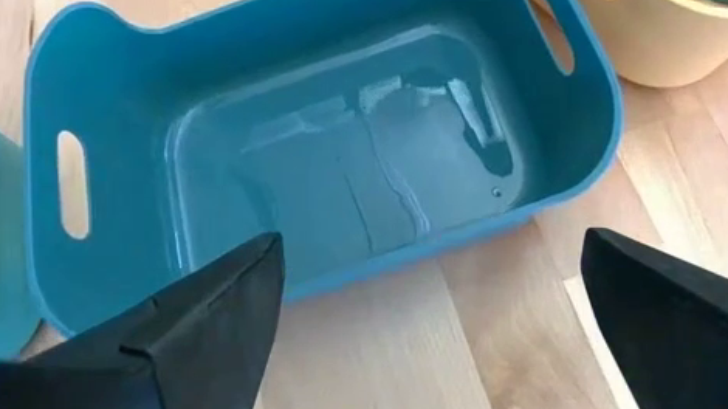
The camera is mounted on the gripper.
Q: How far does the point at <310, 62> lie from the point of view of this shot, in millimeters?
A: 265 millimeters
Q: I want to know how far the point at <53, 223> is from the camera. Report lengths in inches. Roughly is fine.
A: 7 inches
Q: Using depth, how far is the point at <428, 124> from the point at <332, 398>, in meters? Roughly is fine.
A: 0.13 meters
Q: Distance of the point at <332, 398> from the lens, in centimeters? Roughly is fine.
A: 22 centimeters
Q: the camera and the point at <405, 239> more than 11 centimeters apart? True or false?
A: true
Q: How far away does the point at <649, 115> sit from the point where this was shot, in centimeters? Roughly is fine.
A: 23 centimeters
